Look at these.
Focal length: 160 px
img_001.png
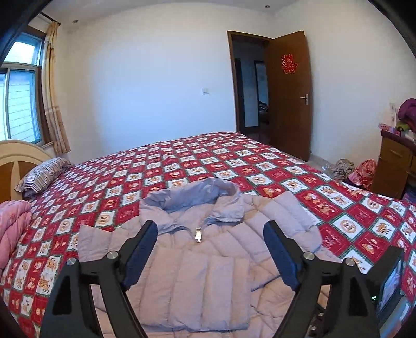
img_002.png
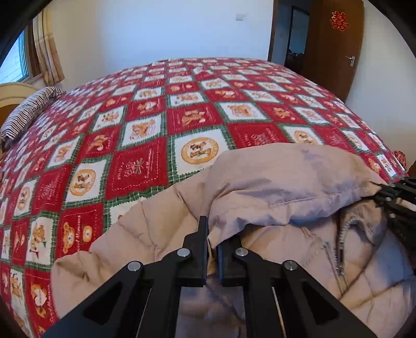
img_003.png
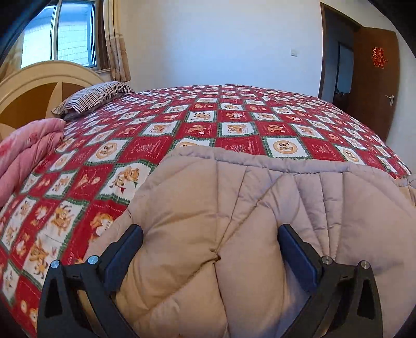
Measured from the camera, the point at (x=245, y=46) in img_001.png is 124.0 inches away.
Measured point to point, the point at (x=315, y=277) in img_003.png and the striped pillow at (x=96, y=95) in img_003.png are 47.7 inches apart.
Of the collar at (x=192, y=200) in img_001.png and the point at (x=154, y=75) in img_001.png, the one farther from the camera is the point at (x=154, y=75) in img_001.png.
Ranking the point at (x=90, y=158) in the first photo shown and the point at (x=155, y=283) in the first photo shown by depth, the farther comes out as the point at (x=90, y=158) in the first photo shown.
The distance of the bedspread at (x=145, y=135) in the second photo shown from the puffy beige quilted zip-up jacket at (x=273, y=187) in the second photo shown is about 9.0 inches.
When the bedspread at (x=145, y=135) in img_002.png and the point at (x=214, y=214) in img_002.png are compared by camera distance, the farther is the bedspread at (x=145, y=135) in img_002.png.
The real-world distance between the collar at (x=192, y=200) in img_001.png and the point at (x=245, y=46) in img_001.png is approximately 182.6 inches.
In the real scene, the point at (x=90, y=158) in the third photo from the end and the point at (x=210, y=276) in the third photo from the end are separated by 91.4 inches, point to point.
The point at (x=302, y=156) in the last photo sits 10.4 inches from the camera.
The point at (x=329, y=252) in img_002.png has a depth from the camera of 4.8 inches.
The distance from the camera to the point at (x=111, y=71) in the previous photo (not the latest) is 48.0 inches.
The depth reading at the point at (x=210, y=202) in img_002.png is 4.5 inches.
